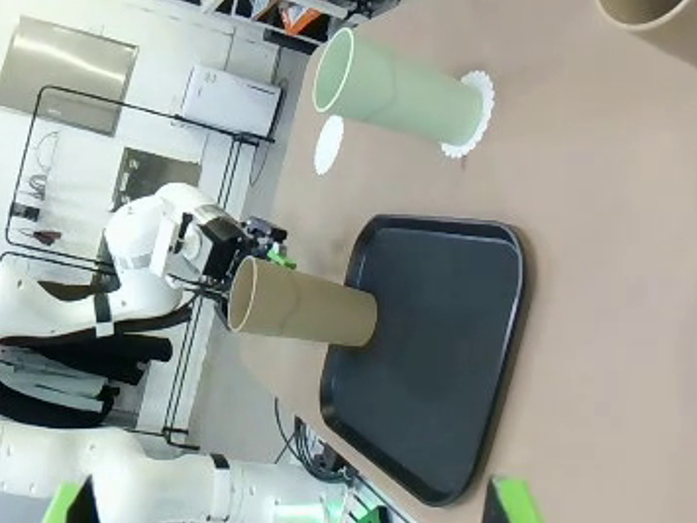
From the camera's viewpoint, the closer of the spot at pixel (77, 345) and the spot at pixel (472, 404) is the spot at pixel (472, 404).
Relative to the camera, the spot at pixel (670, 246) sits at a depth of 46cm.
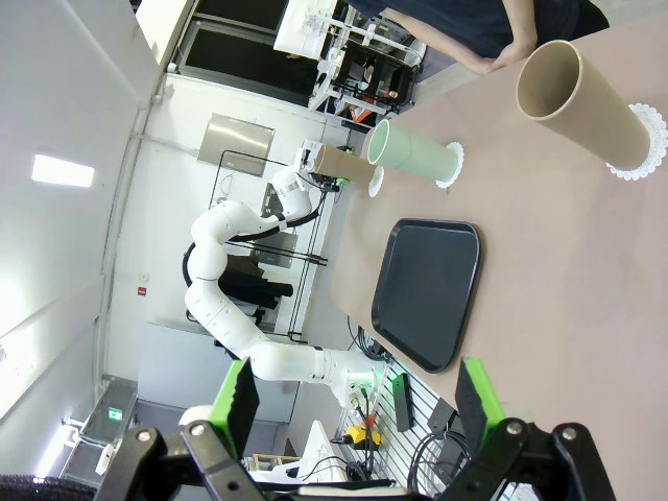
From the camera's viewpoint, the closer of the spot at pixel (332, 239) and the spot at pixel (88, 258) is the spot at pixel (88, 258).
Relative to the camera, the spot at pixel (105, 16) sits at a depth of 220cm.
